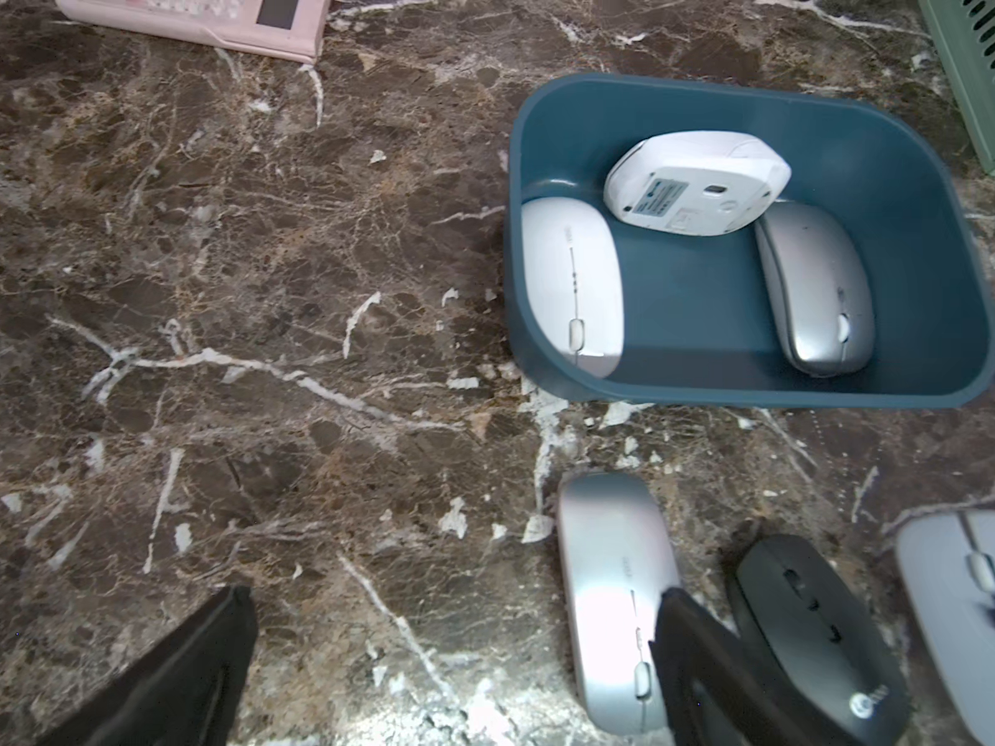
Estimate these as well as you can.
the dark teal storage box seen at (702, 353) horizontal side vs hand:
right
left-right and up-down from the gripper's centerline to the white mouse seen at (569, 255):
65 millimetres to the right, then 39 millimetres up
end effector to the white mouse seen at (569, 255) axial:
166 millimetres
